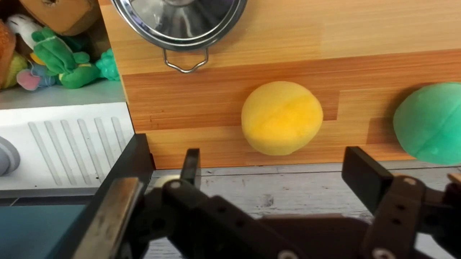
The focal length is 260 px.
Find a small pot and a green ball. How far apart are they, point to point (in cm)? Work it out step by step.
Small pot: at (183, 25), depth ≈ 19.7 cm
Green ball: at (428, 112), depth ≈ 19.9 cm
Difference in the image plane ≈ 19.5 cm
Depth difference = 19.9 − 19.7 = 0.2 cm
Distance = √(difference in the image plane² + depth difference²) = √(19.5² + 0.2²) = 19.5 cm
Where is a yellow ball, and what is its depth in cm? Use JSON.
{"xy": [279, 109], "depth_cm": 22.2}
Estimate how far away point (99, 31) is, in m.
0.313
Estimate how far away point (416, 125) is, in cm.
20.6
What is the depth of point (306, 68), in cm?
22.5
